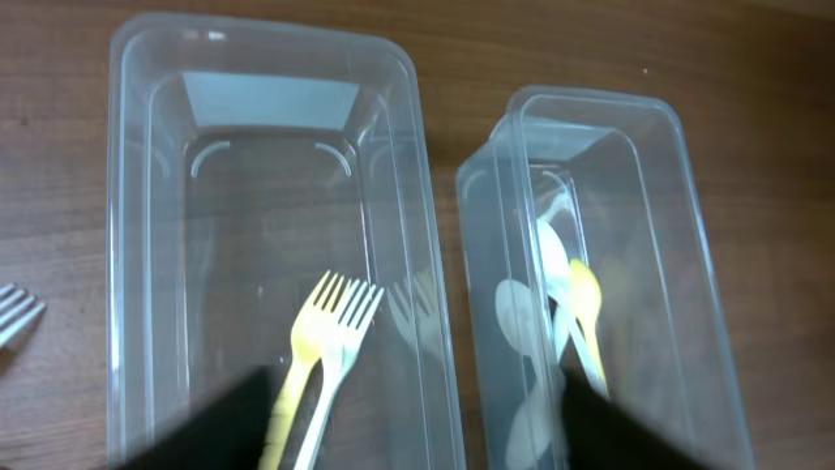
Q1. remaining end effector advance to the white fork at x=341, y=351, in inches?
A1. 5.5 inches.

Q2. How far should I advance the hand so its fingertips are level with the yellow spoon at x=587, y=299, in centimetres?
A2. 20.2 centimetres.

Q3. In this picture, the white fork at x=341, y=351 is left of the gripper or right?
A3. Left.

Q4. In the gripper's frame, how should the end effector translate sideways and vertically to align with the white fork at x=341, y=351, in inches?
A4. 1.9 inches left, 4.4 inches down.

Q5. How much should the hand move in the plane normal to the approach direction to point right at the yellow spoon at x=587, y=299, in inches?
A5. 5.2 inches right, 4.6 inches down.

